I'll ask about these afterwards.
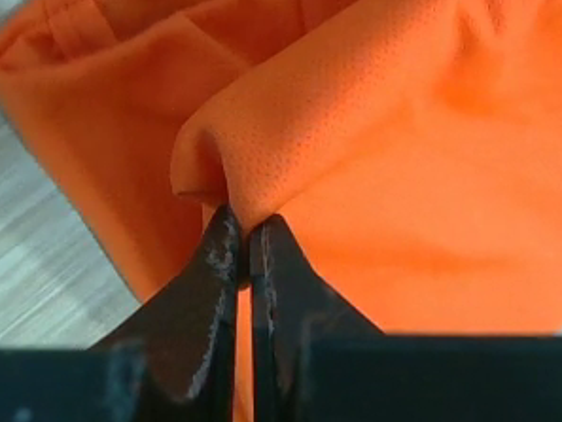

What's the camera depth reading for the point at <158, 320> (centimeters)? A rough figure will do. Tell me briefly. It's about 9 centimetres away.
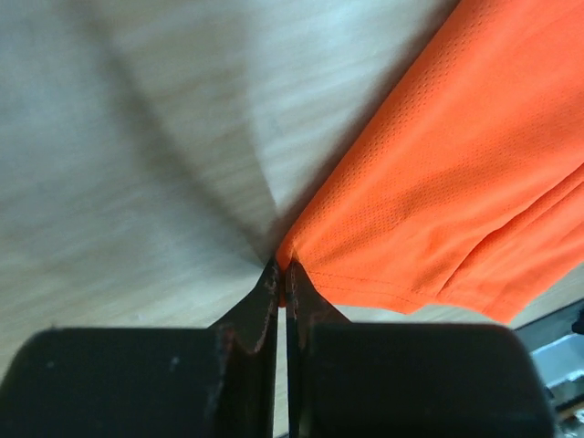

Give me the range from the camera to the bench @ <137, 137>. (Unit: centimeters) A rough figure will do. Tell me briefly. 9 centimetres, roughly.
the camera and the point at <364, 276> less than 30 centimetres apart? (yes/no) yes
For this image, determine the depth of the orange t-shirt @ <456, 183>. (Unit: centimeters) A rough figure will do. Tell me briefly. Maybe 14 centimetres.
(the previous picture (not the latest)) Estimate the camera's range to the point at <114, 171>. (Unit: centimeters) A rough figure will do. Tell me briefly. It's about 20 centimetres away.
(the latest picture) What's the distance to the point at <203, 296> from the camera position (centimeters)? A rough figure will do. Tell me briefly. Around 15 centimetres.
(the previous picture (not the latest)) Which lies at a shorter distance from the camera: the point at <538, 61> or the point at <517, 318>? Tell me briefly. The point at <538, 61>, by the look of it.
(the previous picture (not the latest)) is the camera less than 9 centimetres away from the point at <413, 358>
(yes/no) yes
